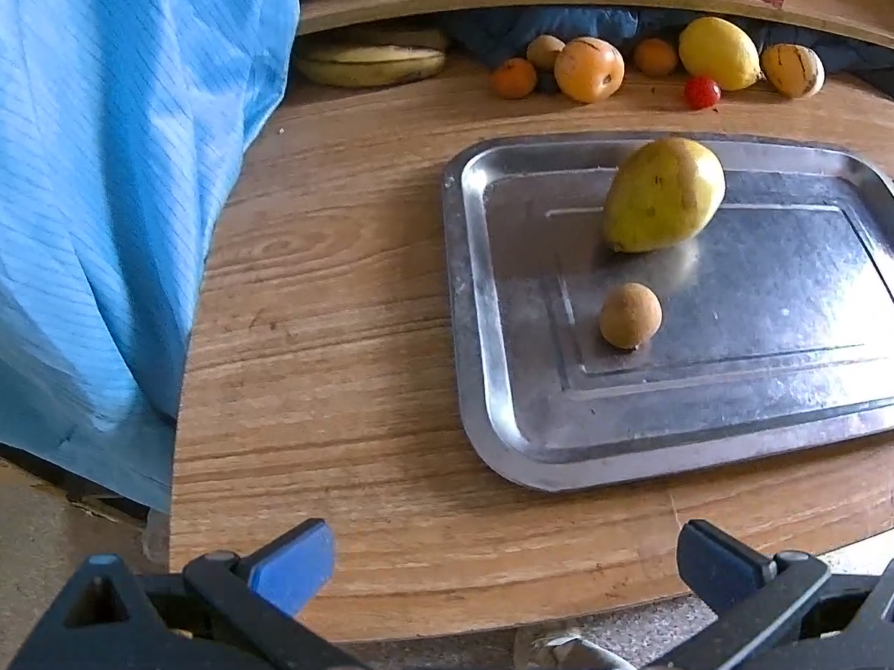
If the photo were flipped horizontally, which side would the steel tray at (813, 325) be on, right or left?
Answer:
Left
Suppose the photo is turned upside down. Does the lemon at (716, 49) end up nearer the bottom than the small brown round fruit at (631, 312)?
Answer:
Yes
